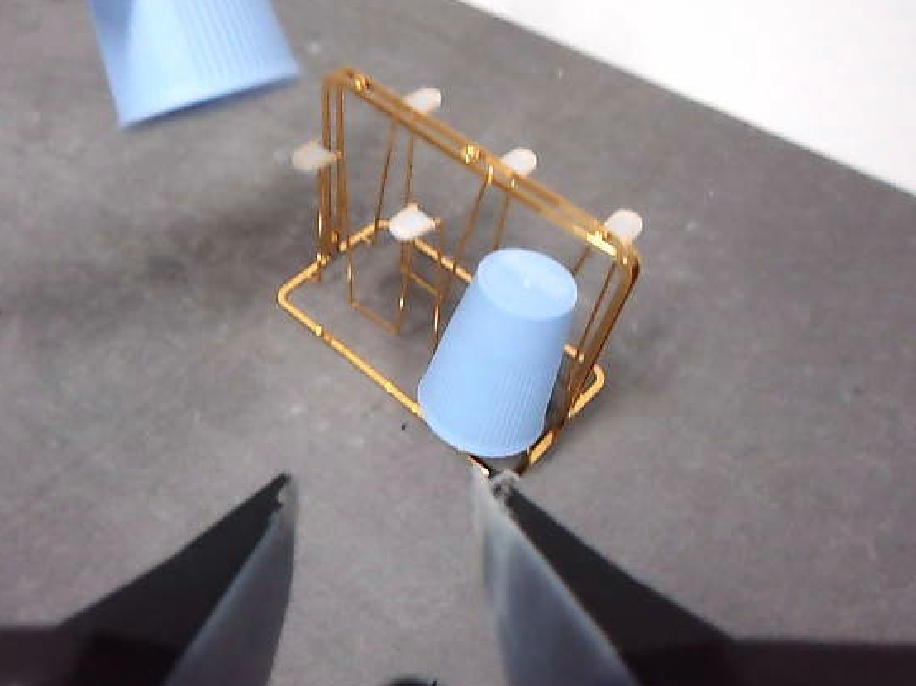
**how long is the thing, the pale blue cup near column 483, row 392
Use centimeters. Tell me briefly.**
Roughly 12.4 centimeters.

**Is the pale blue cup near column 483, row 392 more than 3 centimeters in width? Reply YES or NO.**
YES.

